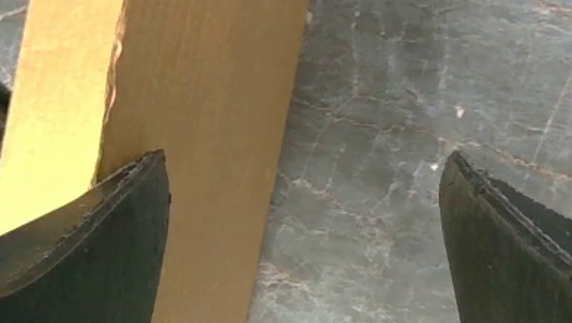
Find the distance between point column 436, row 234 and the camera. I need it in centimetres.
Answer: 25.2
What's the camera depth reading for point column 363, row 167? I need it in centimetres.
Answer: 25.9
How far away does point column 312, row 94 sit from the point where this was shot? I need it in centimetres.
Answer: 26.3
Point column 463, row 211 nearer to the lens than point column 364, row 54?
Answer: Yes
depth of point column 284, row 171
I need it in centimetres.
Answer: 26.8
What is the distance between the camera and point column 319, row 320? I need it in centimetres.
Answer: 26.7
